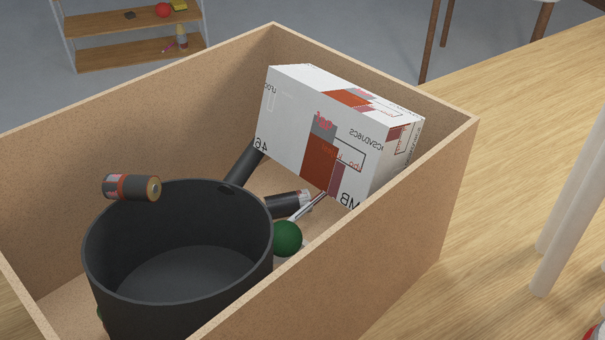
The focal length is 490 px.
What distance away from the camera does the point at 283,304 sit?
0.36 m

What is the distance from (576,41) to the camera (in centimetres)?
106.6

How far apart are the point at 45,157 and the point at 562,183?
0.69 metres

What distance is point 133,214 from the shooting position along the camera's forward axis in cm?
50.4

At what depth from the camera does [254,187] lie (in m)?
0.72

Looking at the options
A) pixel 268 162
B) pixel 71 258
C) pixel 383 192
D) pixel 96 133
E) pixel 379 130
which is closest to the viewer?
pixel 383 192

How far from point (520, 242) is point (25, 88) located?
206.5 cm

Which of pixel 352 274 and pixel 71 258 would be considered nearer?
pixel 352 274

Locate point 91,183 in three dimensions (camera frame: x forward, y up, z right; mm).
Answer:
(549, -15, -236)

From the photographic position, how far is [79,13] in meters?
2.61

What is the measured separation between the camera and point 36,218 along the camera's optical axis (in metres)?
0.52

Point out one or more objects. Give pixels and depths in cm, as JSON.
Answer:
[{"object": "battery", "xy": [287, 203], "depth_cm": 65.2}, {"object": "pot", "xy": [179, 254], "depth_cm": 55.1}, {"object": "box", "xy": [334, 132], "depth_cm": 46.8}]

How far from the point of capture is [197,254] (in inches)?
21.71

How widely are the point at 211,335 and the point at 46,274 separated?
0.35 m

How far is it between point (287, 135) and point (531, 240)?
0.37 m

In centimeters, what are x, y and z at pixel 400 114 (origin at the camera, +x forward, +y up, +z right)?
(46.4, 5.3, 9.3)

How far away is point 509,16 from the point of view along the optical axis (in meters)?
2.59

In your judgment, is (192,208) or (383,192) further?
(192,208)
